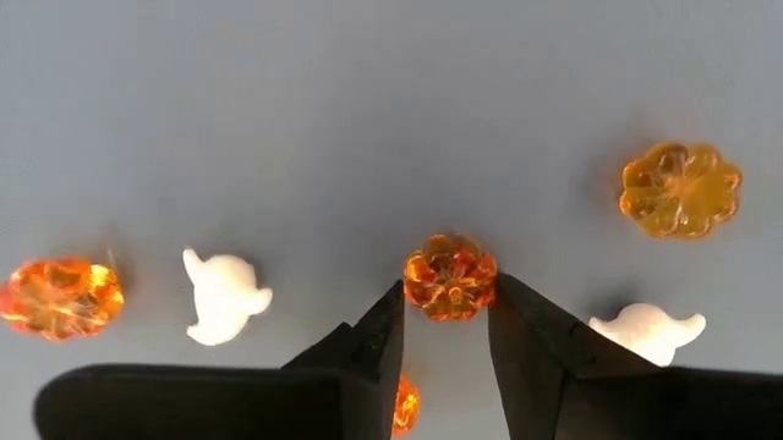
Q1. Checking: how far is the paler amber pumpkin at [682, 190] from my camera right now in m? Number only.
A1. 0.090

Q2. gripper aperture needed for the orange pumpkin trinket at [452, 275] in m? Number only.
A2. 0.023

